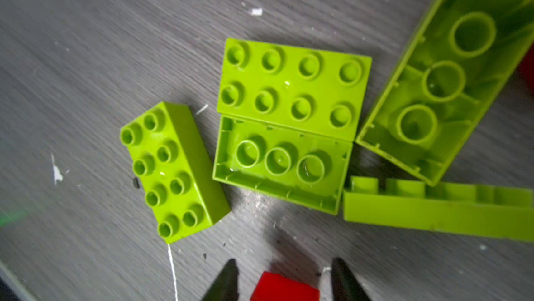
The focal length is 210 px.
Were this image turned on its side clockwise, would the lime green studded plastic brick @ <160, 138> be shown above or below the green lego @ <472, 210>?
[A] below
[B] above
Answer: B
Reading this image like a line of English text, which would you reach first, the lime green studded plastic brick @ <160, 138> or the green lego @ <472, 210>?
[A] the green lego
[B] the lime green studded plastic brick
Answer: B
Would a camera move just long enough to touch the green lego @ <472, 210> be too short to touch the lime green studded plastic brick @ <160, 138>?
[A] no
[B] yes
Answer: B
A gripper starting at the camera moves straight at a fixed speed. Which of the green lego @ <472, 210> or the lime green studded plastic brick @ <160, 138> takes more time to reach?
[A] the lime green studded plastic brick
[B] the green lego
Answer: A
